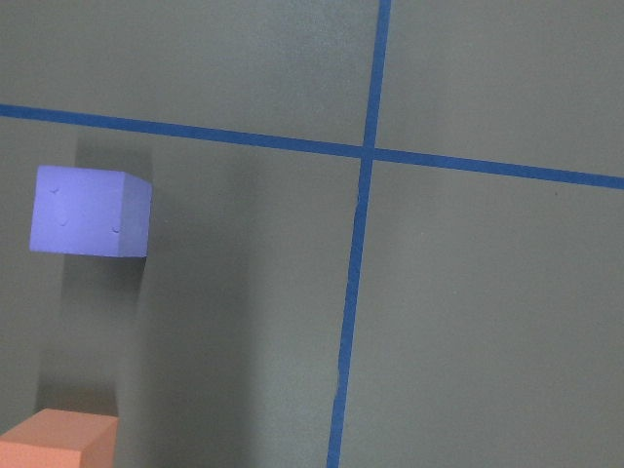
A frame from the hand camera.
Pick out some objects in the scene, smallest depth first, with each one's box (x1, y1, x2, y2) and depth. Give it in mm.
- purple cube: [30, 166, 152, 257]; 311 mm
- orange cube: [0, 410, 118, 468]; 315 mm

